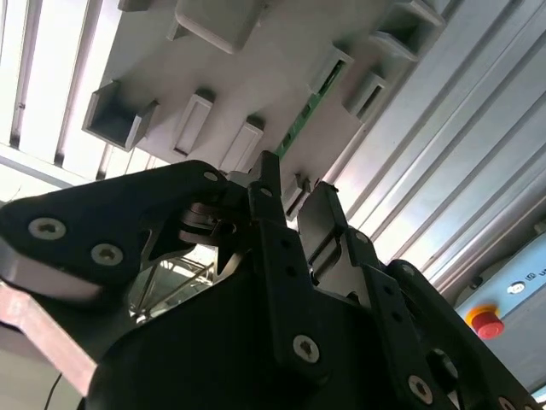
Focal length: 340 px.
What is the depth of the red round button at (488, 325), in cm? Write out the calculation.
True size ≈ 2.9 cm
Edges: (478, 313), (496, 336)
Apparent size = √((496 - 478)² + (336 - 313)²) = 29 px
Distance from the camera = focal length · true size / apparent size = 340 · 2.9 / 29 = 34.0 cm
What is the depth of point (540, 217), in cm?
34.9
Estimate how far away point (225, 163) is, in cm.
30.1
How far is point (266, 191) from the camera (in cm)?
12.2
